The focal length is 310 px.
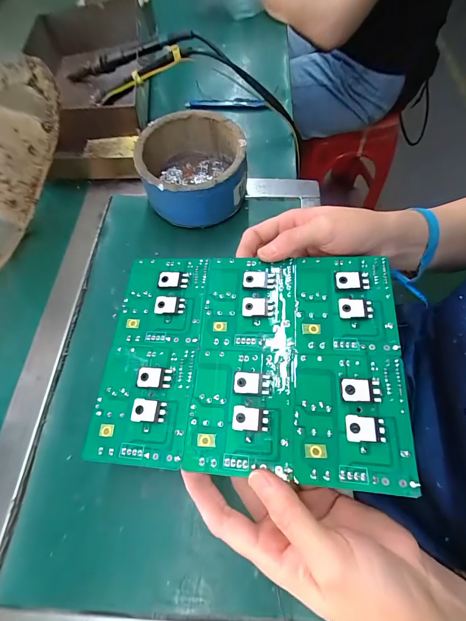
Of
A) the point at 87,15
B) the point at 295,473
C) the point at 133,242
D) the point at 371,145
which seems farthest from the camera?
the point at 371,145

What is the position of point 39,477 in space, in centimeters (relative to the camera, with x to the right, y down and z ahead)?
(-15.9, 13.7, 25.2)

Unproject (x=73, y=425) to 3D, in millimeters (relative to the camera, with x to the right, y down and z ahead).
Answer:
(-143, 103, 274)

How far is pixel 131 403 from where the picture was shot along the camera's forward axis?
0.743 ft

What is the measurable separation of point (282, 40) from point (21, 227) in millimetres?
586

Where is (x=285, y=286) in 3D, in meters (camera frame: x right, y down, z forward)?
(0.043, -0.019, 0.248)

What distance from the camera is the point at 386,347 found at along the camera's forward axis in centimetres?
21.5

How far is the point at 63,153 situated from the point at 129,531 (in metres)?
0.44

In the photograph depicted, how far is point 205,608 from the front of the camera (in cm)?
21.3

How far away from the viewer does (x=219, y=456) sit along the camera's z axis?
20.2cm

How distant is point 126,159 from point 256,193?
0.16 m

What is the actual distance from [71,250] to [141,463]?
0.26 m

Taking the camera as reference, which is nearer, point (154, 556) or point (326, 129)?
point (154, 556)

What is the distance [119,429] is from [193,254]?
22.0 cm

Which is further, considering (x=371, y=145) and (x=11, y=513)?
(x=371, y=145)

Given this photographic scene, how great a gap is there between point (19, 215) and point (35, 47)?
12.69 inches

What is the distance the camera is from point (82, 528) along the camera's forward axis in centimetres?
23.9

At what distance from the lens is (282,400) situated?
0.687 feet

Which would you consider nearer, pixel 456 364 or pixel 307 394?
pixel 307 394

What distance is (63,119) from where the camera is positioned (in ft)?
1.21

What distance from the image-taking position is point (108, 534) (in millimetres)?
236

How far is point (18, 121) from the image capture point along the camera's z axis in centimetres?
29.9

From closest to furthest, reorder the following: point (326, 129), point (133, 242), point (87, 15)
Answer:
1. point (133, 242)
2. point (87, 15)
3. point (326, 129)
